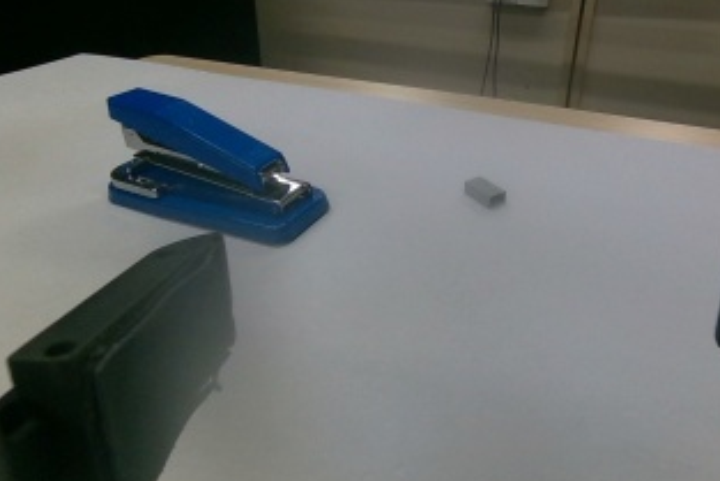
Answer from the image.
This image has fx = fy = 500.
After a 90-degree clockwise rotation of the image, is the staple block at 484,189 positioned below or above the blue stapler?
=> below
Which half of the photo would you search to find the blue stapler, left or right?
=> left
